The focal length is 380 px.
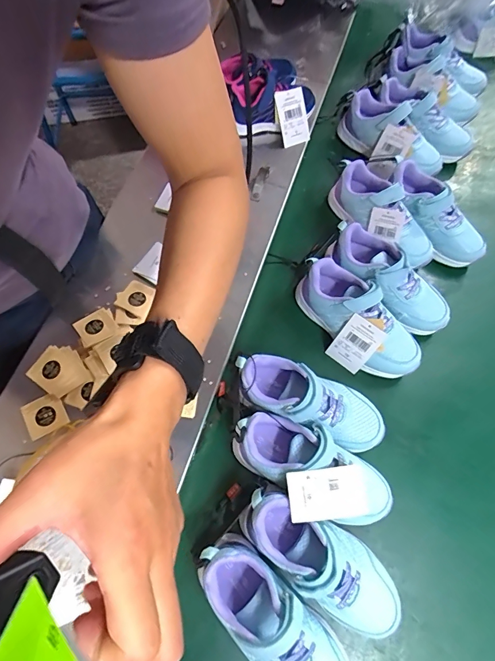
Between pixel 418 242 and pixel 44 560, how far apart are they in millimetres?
561

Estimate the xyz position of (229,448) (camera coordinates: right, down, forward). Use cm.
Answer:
(-2.2, 14.6, 46.9)

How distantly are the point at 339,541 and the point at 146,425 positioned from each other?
0.29m

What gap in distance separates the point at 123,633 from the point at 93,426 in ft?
0.29

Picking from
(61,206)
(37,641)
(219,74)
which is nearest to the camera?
(37,641)

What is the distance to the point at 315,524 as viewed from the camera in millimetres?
385

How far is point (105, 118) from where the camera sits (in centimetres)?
156.3

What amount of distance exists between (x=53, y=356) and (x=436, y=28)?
97.7 centimetres

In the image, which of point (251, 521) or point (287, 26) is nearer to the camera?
point (251, 521)

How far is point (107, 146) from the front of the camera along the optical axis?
5.235 feet

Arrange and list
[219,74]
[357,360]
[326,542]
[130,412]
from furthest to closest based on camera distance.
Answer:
[357,360] → [326,542] → [219,74] → [130,412]

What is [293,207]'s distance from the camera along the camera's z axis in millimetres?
616

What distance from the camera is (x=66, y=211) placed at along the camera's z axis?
0.44 m

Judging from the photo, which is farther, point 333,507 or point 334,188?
point 334,188

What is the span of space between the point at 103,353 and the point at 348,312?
308 mm

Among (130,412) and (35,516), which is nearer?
(35,516)

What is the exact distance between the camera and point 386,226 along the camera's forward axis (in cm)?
54.3

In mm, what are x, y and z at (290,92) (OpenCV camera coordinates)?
(69, -376, 603)

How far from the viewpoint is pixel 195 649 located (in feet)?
1.29

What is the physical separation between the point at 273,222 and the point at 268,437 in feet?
1.05

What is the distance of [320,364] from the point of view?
51.5cm

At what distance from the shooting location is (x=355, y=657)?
398mm

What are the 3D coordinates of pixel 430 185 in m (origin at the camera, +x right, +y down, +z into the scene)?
(0.270, -0.212, 0.559)
